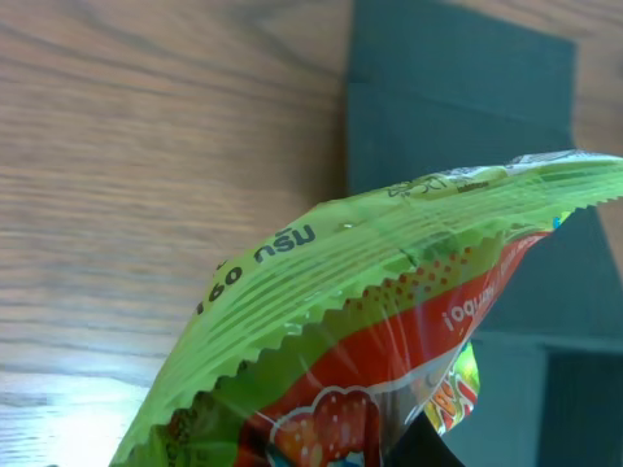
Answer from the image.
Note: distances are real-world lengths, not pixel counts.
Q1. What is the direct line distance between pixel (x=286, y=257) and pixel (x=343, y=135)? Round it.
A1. Around 24 cm, point to point.

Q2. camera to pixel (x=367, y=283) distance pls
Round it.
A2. Pixel (x=367, y=283) sits about 7 cm away.

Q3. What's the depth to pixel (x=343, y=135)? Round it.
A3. Looks like 30 cm.

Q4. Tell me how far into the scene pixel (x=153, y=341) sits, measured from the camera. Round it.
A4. About 27 cm from the camera.

